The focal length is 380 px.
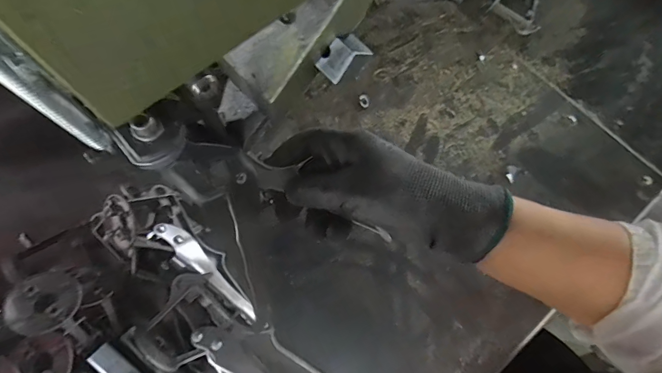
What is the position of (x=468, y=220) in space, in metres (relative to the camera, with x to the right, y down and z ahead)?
(0.088, 0.022, 0.244)

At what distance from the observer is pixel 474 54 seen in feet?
1.468

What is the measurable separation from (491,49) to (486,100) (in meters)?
0.073

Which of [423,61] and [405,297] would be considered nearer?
[405,297]

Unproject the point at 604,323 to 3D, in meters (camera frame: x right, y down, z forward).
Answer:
(0.183, 0.092, 0.255)

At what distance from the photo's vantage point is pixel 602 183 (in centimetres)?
40.1

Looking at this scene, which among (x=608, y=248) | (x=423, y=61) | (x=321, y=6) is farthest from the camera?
(x=423, y=61)

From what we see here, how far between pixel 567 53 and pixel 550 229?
304 millimetres

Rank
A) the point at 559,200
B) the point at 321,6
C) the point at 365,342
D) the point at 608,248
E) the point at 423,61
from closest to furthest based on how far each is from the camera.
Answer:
the point at 321,6
the point at 608,248
the point at 365,342
the point at 559,200
the point at 423,61

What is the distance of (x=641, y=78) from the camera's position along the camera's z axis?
43.8 cm

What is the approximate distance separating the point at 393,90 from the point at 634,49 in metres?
0.296

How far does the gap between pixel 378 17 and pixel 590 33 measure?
0.256 meters

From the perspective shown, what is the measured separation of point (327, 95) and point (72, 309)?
0.976 feet

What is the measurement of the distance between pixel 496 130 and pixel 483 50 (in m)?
0.107

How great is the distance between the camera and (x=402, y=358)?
33.5 cm

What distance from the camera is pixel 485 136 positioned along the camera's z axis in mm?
409

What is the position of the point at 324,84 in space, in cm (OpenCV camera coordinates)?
(-0.8, -11.2, 42.0)

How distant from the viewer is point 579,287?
25.0cm

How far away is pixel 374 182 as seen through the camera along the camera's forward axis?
0.252 m

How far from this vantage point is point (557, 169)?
40.3 centimetres

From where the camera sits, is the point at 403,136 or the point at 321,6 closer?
the point at 321,6

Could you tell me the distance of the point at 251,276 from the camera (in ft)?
1.130

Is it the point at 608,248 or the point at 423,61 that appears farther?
the point at 423,61
